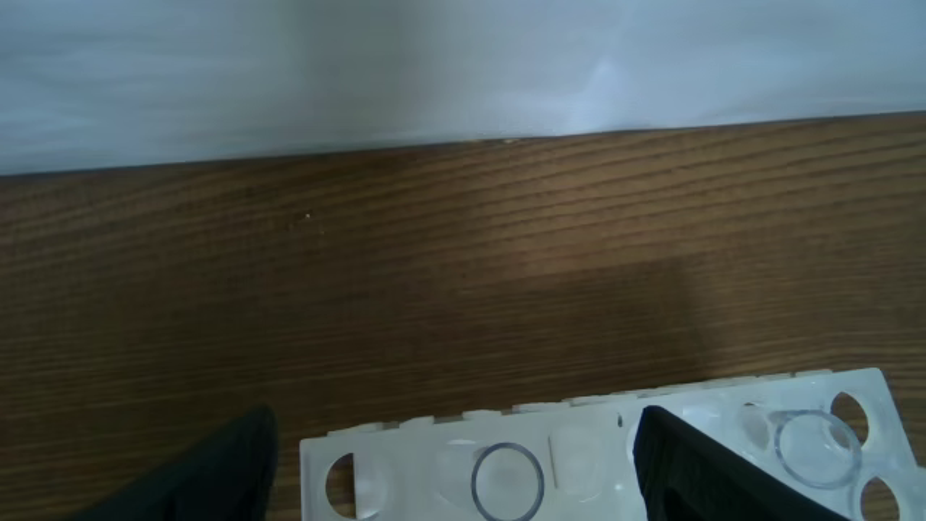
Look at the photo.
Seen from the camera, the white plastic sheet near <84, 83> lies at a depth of 20.0 cm.
